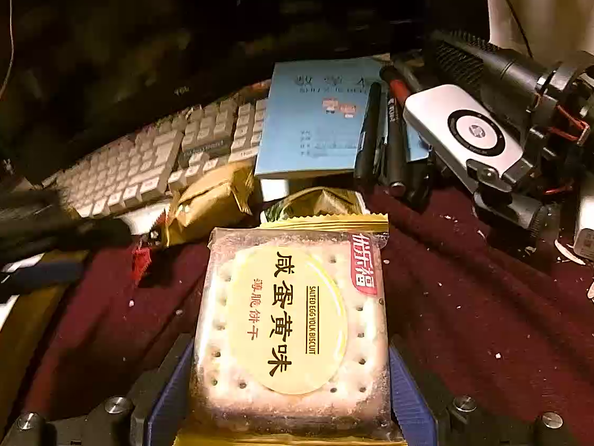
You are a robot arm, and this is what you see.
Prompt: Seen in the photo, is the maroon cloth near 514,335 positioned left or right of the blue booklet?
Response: right

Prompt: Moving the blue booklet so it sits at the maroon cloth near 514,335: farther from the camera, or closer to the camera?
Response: closer

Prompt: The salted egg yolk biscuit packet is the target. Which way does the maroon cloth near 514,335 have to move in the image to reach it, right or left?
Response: left

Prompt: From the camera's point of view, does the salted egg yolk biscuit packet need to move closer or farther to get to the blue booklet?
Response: farther

